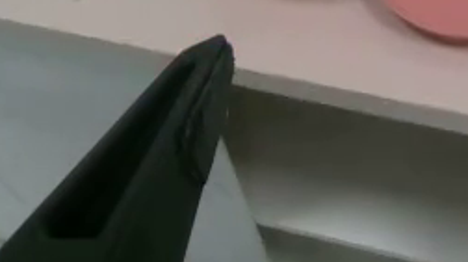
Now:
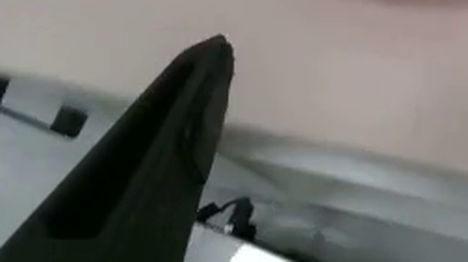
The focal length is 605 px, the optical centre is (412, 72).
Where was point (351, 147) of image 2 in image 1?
[437, 110]
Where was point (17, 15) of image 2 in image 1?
[245, 46]
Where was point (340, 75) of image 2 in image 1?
[429, 79]
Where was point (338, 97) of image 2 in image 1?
[429, 89]
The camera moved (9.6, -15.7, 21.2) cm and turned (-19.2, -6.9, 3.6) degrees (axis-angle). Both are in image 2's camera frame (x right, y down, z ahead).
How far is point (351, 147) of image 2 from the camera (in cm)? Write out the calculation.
Same point in image 1: (437, 110)
Lens distortion: small
Corrected for the turn = (437, 110) rotated by (19.2, 6.9, -3.6) degrees = (509, -102)
Shift in y = -102 - 147 = -249 px
Pixels from centre = -102 - 72 = -174 px
Depth = (focal length * move down - pixels from centre * move ahead) / shift = (605 * (-15.7) - (-174) * 21.2) / (-249) = (-9498.5 - (-3688.8)) / (-249) = -5809.7 / (-249) = 23.3 cm
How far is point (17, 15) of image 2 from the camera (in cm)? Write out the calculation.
Same point in image 1: (245, 46)
Lens distortion: small
Corrected for the turn = (245, 46) rotated by (19.2, 6.9, -3.6) degrees = (305, -156)
Shift in x = 305 - 17 = 288 px
Pixels from centre = 305 - 412 = -107 px
Depth = (focal length * move right - pixels from centre * move ahead) / shift = (605 * 9.6 - (-107) * 21.2) / 288 = (5808 - (-2268.4)) / 288 = 8076.4 / 288 = 28.0 cm
